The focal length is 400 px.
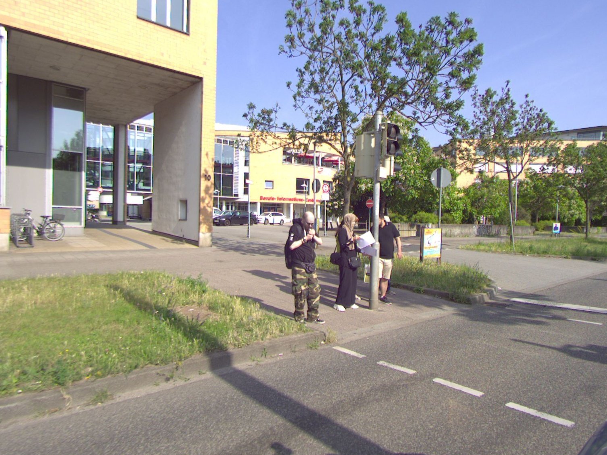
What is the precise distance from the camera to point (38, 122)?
53.4 ft

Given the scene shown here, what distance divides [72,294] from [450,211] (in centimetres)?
4236

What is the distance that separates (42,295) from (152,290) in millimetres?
1699

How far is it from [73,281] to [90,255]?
4.29 m

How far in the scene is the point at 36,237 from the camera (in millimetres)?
15385

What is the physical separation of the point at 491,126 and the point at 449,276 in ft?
37.9

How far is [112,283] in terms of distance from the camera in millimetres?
7949

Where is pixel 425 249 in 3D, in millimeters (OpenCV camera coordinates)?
(3647, 642, 12017)

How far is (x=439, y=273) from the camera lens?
10.1 m

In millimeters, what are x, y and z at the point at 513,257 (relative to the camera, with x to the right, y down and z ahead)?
(8427, 1142, 16144)

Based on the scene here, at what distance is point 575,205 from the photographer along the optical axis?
57.7 meters

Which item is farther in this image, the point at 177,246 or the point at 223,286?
the point at 177,246

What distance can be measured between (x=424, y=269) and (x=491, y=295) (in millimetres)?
2027

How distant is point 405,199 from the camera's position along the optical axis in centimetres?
3339

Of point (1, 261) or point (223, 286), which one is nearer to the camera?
point (223, 286)

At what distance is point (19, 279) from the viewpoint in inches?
307

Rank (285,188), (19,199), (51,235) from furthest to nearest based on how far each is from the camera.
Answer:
(285,188) → (19,199) → (51,235)

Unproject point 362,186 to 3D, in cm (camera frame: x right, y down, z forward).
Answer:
(414, -280, 2834)

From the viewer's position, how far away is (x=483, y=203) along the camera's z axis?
43072 millimetres

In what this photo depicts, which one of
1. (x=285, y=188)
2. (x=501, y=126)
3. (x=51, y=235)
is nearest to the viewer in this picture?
(x=51, y=235)

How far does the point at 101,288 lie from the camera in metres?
7.16

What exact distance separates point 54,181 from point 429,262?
15.3 m

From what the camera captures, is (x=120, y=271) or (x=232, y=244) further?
(x=232, y=244)
